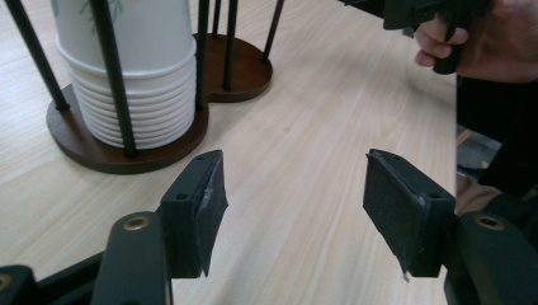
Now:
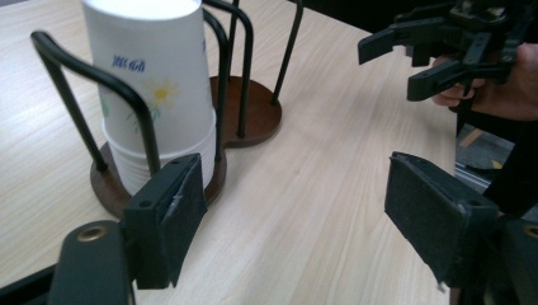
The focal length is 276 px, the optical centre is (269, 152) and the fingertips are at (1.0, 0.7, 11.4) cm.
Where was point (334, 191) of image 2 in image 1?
[328, 150]
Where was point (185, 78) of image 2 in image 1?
out of view
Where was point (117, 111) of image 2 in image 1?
[67, 5]
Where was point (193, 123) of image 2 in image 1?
[164, 36]
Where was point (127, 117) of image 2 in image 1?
[79, 12]
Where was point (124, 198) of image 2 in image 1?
[85, 138]
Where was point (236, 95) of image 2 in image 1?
[222, 51]
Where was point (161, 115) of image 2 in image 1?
[124, 9]
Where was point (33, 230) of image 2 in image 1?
out of view
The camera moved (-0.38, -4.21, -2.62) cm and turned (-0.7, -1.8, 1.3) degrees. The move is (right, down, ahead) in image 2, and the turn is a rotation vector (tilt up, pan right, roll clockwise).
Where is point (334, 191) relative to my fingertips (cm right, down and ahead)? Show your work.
Same point in image 1: (328, 150)
Lens distortion: small
Without the rotation = (328, 150) rotated by (0.7, 1.8, -1.3) degrees = (337, 145)
Parallax in y = 145 - 191 = -46 px
Pixels from centre = 145 - 152 = -7 px
Depth = (focal length · move down - pixels from centre · move ahead) / parallax = (276 · (-4.21) - (-7) · (-2.62)) / (-46) = (-1161.96 - 18.34) / (-46) = -1180.3 / (-46) = 25.7 cm
Right of the camera = (x - centre x) · depth / focal length = (334 - 269) · 25.7 / 276 = 6.1 cm
Down from the camera = (y - centre y) · depth / focal length = (191 - 152) · 25.7 / 276 = 3.6 cm
Offset = (right, down, depth) - fingertips = (6.1, 3.6, 25.7) - (1.0, 0.7, 11.4) = (5.1, 2.9, 14.3) cm
If I closed now, would that point be between the fingertips? no
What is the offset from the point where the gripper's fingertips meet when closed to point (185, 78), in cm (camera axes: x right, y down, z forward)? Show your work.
Same point in image 1: out of view, so can't triangulate
Depth ≈ 14.4 cm
Right of the camera = (x - centre x) · depth / focal length = (185 - 269) · 14.4 / 276 = -4.4 cm
Down from the camera = (y - centre y) · depth / focal length = (78 - 152) · 14.4 / 276 = -3.9 cm
Offset = (right, down, depth) - fingertips = (-4.4, -3.9, 14.4) - (1.0, 0.7, 11.4) = (-5.4, -4.6, 3.0) cm
If I closed now, would that point be between the fingertips? no
